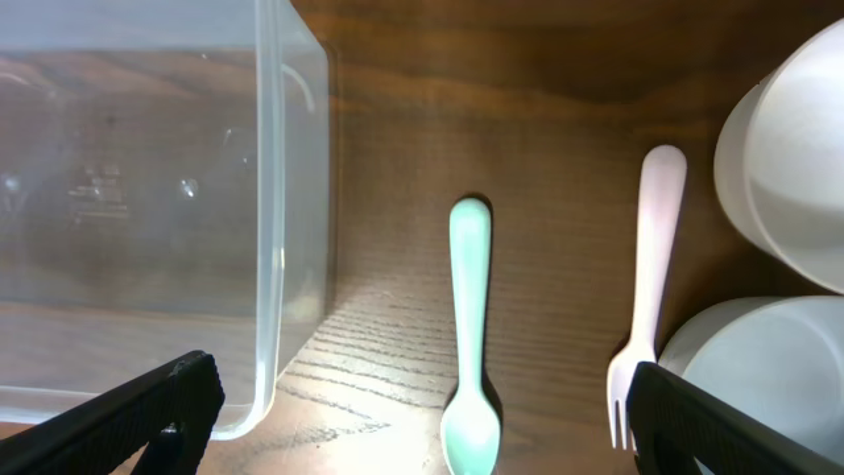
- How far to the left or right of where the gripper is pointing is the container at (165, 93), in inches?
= left by 5.9
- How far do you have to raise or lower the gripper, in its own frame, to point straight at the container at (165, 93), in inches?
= up by 1.7
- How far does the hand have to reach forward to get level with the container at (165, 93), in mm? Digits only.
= 190
